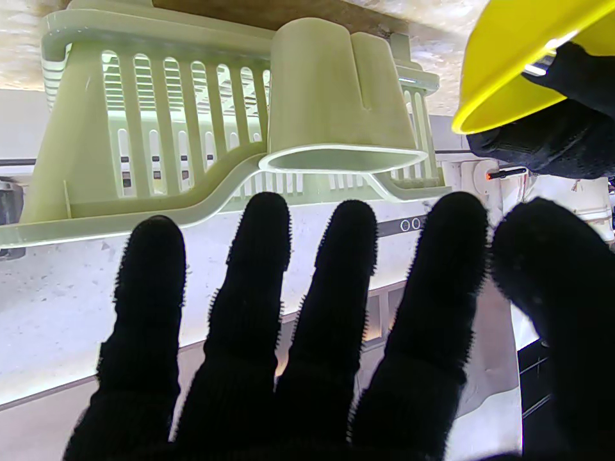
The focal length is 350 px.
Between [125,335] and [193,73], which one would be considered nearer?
[125,335]

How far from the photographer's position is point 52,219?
21.1 centimetres

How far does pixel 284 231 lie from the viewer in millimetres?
100

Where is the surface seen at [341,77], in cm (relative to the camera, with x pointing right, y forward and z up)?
(2.4, 25.3, 11.1)

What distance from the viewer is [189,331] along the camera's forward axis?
612mm

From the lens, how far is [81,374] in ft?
1.676

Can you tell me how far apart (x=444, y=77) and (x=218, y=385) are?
0.634m

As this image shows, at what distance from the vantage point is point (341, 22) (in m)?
0.370

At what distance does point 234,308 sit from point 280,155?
16.8 cm

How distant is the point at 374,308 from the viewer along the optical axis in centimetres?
79.6

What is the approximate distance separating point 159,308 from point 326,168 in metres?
0.224

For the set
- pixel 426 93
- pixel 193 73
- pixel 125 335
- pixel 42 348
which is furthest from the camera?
pixel 42 348

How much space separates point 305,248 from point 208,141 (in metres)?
0.474

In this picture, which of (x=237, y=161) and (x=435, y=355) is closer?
(x=435, y=355)

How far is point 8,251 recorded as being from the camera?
45.7cm

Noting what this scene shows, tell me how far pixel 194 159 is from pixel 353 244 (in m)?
0.193

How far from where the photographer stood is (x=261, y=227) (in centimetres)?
9.8

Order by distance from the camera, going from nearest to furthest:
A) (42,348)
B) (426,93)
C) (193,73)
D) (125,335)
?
(125,335) < (193,73) < (426,93) < (42,348)

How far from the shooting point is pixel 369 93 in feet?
0.867

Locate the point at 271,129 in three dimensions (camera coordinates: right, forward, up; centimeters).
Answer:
(-2.7, 25.5, 7.4)

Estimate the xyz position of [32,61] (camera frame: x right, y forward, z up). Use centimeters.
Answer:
(-31.4, 38.4, 19.3)

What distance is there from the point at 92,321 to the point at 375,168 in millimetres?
480
